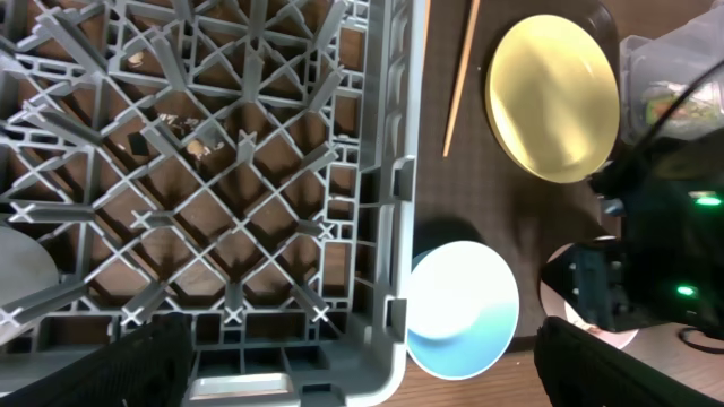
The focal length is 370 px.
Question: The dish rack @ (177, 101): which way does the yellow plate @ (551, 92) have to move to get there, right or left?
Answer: Left

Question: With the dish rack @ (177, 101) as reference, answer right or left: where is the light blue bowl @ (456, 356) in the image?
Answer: Right

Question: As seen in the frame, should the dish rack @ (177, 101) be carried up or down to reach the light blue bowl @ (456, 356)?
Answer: Down

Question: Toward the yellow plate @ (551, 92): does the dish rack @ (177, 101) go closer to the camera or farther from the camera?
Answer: Farther

